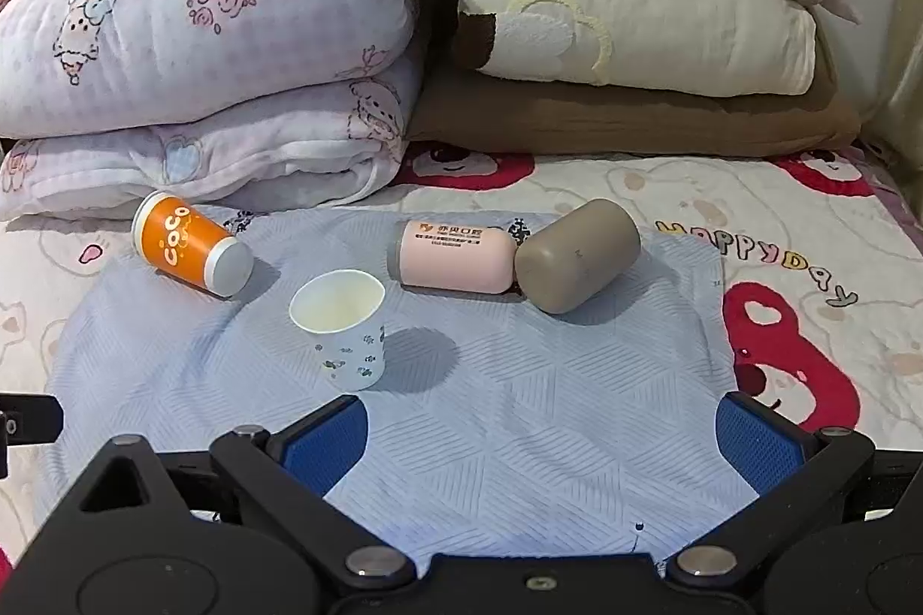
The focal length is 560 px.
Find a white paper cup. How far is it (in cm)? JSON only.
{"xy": [343, 327], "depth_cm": 42.3}
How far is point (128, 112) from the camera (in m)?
0.521
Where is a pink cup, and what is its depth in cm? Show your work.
Location: (453, 257)
Endpoints: (396, 253), (513, 263)
Apparent span = sqrt((513 - 396)^2 + (263 - 253)^2) = 117 px
Real span: about 10.7 cm
Distance from the camera = focal length * real span / apparent span = 560 * 10.7 / 117 = 51.2 cm
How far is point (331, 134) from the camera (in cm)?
58.8
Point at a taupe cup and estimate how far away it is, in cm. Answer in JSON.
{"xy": [577, 255], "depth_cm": 48.1}
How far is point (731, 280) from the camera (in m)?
0.603
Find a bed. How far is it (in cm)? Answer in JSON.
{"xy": [839, 353], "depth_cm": 52.4}
